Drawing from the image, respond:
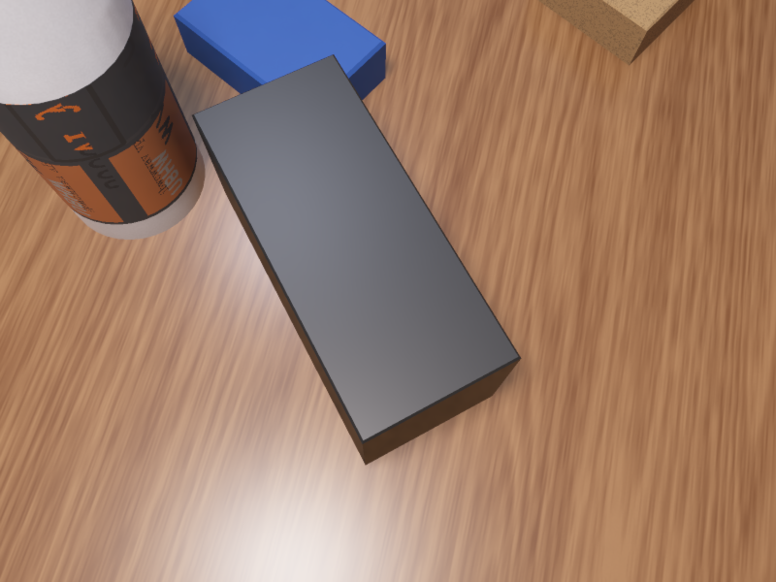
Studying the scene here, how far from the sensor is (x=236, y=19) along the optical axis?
0.30m

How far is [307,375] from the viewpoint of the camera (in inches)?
10.98

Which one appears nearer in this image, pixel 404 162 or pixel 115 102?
pixel 115 102

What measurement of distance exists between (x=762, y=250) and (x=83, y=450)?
0.29 m

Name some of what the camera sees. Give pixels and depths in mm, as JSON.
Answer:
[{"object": "block", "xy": [278, 41], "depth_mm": 301}]

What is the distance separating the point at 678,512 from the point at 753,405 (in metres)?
0.05

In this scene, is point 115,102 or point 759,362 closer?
point 115,102

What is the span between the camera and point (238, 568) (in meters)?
0.26

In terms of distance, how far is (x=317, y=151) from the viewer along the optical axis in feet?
0.80

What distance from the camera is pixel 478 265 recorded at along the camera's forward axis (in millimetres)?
296

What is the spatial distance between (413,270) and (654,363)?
118 millimetres

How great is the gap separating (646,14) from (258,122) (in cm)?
18.3

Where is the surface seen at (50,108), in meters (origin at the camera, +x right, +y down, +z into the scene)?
(-0.100, -0.055, 0.210)

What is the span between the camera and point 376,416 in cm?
21.3

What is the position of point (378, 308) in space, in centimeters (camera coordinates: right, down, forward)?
(-0.3, 0.6, 22.4)

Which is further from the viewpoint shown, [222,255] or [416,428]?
[222,255]

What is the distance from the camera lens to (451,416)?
268 mm

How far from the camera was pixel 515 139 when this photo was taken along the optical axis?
31.7 cm
